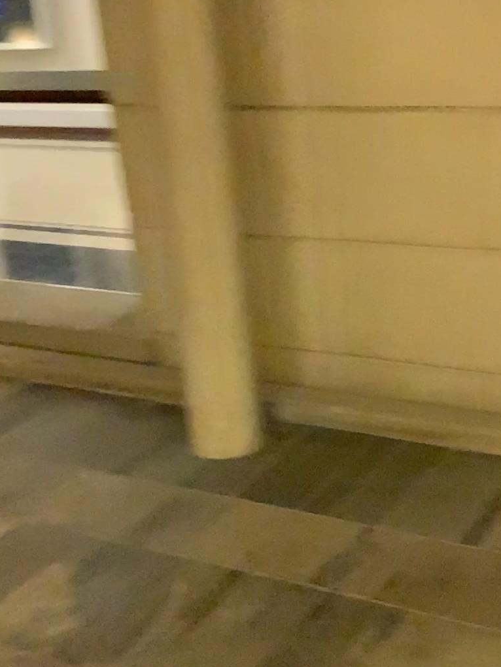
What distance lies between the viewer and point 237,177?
3.45 meters

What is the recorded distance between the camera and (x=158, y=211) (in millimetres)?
3719

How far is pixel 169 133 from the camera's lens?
2911mm

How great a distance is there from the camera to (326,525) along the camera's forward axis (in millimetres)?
2685

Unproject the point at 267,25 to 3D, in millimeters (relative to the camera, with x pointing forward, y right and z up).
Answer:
(3247, 52, 940)

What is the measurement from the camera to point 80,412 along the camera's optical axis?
356cm

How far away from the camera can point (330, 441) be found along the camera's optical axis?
315cm

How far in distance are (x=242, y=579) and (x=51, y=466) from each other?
91 cm

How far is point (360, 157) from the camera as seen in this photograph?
323 centimetres

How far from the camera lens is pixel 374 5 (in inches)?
119

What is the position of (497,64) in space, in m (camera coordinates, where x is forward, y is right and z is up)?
(2.89, 0.68, 0.74)

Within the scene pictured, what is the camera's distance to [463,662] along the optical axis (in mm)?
2095

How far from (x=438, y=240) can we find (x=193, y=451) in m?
0.98

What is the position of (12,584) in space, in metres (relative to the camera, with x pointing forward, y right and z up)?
(2.57, -0.58, -0.61)
